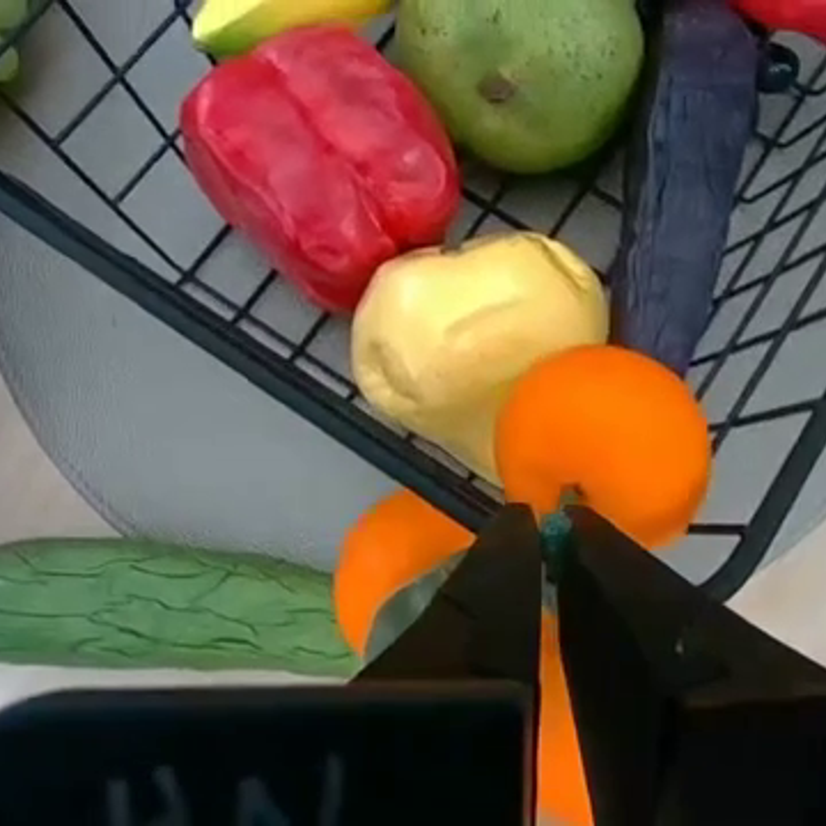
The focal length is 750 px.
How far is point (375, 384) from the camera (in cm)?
20.2
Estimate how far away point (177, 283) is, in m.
0.256
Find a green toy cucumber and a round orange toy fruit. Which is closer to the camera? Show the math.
Green toy cucumber: pixel (76, 606), depth: about 20.8 cm
Round orange toy fruit: pixel (599, 443), depth: about 12.9 cm
Depths: 12.9 < 20.8
Closer: round orange toy fruit
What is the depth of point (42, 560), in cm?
21.1
